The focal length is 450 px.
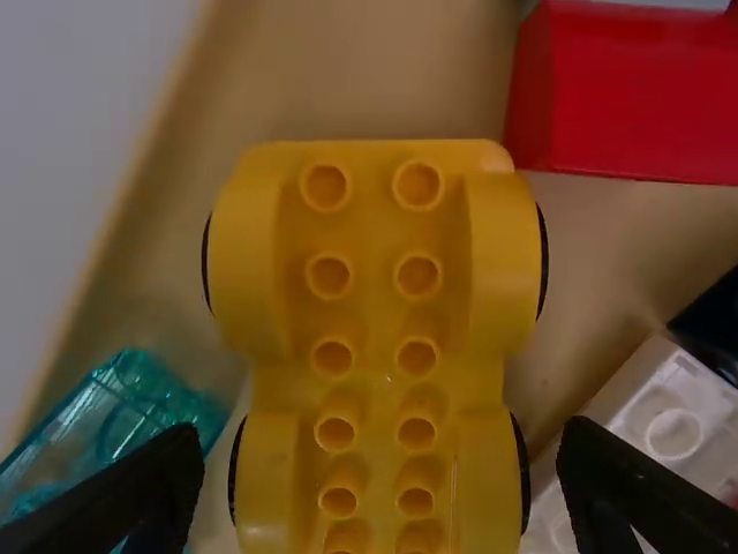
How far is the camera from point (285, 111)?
0.335 feet

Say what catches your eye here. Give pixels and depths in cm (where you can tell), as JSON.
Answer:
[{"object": "clear teal block", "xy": [126, 404]}, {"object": "red block", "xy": [633, 92], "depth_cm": 7.3}, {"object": "white block", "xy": [668, 426], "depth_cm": 9.9}]

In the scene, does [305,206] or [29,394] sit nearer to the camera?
[305,206]

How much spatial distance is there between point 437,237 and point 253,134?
0.054m

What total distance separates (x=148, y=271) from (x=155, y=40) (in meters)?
0.054

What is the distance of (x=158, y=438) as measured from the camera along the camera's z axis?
0.268 feet

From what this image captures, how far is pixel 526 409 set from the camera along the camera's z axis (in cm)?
11.7

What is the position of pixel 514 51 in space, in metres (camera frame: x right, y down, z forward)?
(0.029, -0.049, 0.095)

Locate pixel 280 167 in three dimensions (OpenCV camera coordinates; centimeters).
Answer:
(-1.7, -1.9, 7.7)

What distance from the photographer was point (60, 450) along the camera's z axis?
10.8 centimetres

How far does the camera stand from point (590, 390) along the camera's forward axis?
0.115 m

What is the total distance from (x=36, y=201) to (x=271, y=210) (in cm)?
8.0

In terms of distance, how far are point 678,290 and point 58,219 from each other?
6.09 inches

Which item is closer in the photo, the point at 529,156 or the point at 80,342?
the point at 529,156

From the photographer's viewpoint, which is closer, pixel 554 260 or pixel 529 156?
pixel 529 156

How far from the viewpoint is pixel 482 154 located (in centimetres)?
7.9

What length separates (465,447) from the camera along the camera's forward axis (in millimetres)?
83

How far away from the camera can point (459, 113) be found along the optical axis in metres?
0.100
